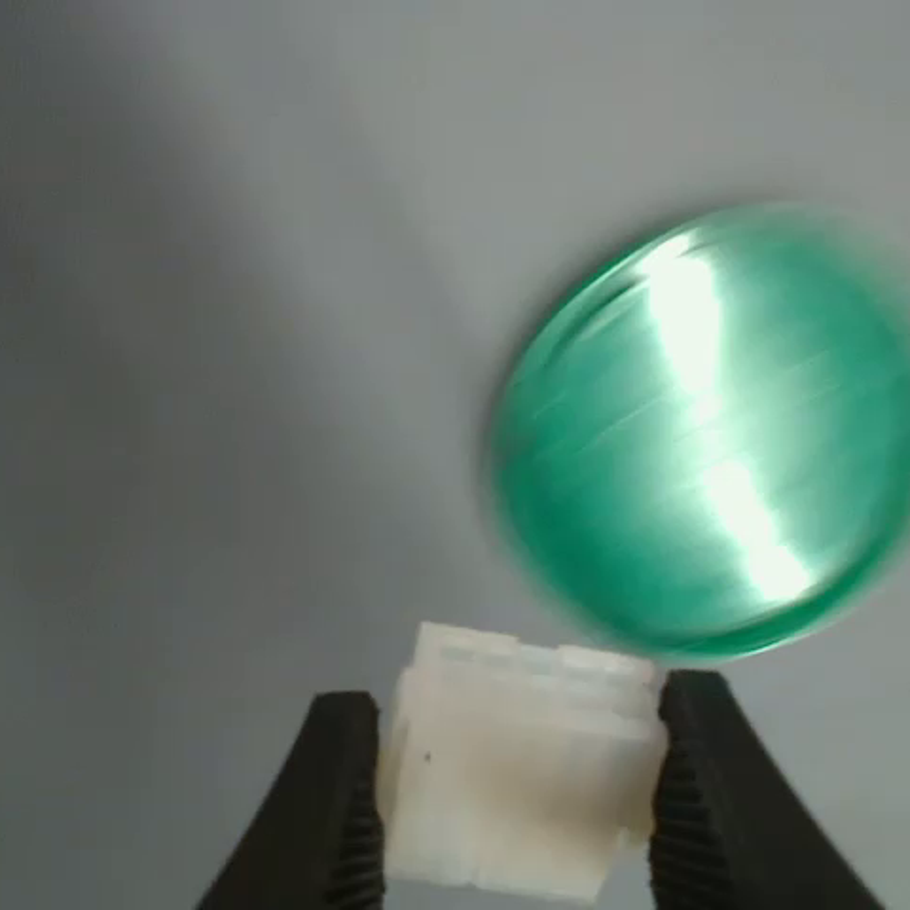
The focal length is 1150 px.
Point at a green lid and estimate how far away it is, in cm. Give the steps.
Pixel: (719, 421)
Endpoints: (561, 595), (888, 268)
Apparent span = sqrt((888 - 561)^2 + (595 - 268)^2) = 462 px
Real span: about 9.3 cm
Depth = focal length * real span / apparent span = 1150 * 9.3 / 462 = 23.1 cm
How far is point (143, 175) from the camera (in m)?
0.207
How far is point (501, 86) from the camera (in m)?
0.210
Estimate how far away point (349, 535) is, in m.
0.234
